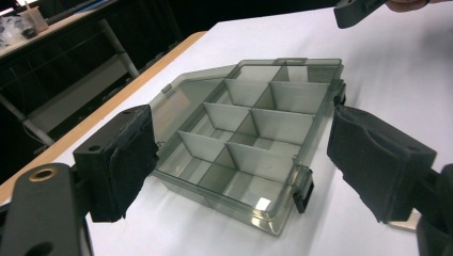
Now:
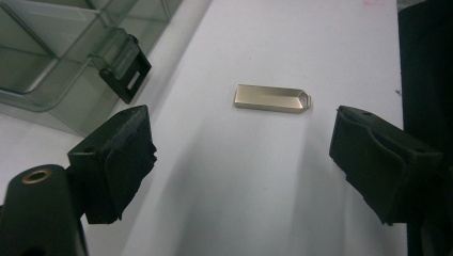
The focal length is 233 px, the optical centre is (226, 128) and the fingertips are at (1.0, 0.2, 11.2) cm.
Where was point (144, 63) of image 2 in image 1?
[312, 185]
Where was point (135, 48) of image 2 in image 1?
[311, 177]
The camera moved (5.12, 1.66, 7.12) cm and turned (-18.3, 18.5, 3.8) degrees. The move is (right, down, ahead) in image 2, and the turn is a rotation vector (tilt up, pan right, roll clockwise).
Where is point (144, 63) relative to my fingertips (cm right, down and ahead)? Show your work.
Match in image 1: (312, 185)
Lens distortion: small
With the camera's turn undone = (312, 185) rotated by (18.3, -18.5, -3.8) degrees = (233, 105)
Parallax in x = 233 − 144 = 89 px
Pixels from centre = 233 − 226 = 7 px
Depth = (focal length × move right − pixels from centre × move ahead) ÷ parallax = (233 × 5.12 − 7 × 7.12) ÷ 89 = (1192.96 − 49.84) ÷ 89 = 1143.12 ÷ 89 = 12.8 cm
Right of the camera = (x − centre x) × depth ÷ focal length = (144 − 226) × 12.8 ÷ 233 = -4.5 cm
Down from the camera = (y − centre y) × depth ÷ focal length = (63 − 128) × 12.8 ÷ 233 = -3.6 cm
Offset = (right, down, depth) − fingertips = (-4.5, -3.6, 12.8) − (1.0, 0.2, 11.2) = (-5.5, -3.8, 1.6) cm
Would the fingertips close on that exact spot? no
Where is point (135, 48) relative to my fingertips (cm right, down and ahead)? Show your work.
Match in image 1: (311, 177)
Lens distortion: small
With the camera's turn undone = (311, 177) rotated by (18.3, -18.5, -3.8) degrees = (232, 98)
Parallax in x = 232 − 135 = 97 px
Pixels from centre = 232 − 226 = 6 px
Depth = (focal length × move right − pixels from centre × move ahead) ÷ parallax = (233 × 5.12 − 6 × 7.12) ÷ 97 = (1192.96 − 42.72) ÷ 97 = 1150.24 ÷ 97 = 11.9 cm
Right of the camera = (x − centre x) × depth ÷ focal length = (135 − 226) × 11.9 ÷ 233 = -4.6 cm
Down from the camera = (y − centre y) × depth ÷ focal length = (48 − 128) × 11.9 ÷ 233 = -4.1 cm
Offset = (right, down, depth) − fingertips = (-4.6, -4.1, 11.9) − (1.0, 0.2, 11.2) = (-5.6, -4.3, 0.7) cm
Would the fingertips close on that exact spot? no
